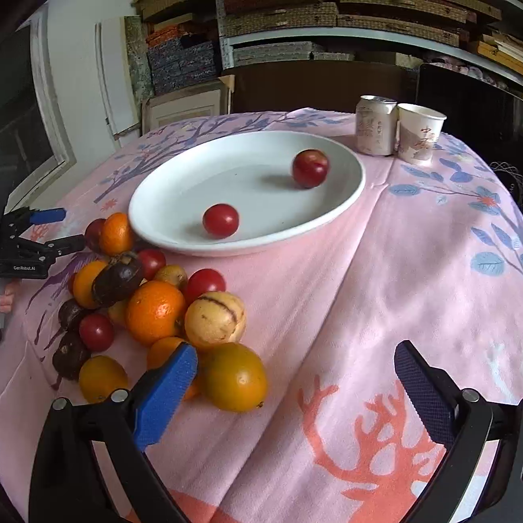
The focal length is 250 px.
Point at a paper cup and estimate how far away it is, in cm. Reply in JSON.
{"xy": [420, 133], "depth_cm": 27.2}
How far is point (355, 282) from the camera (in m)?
0.179
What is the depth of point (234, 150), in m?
0.325
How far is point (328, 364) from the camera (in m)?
0.140
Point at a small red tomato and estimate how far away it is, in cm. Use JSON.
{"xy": [221, 219], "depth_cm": 19.5}
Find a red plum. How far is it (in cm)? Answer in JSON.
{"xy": [310, 168], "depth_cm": 24.0}
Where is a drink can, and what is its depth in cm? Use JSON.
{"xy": [375, 125], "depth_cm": 29.6}
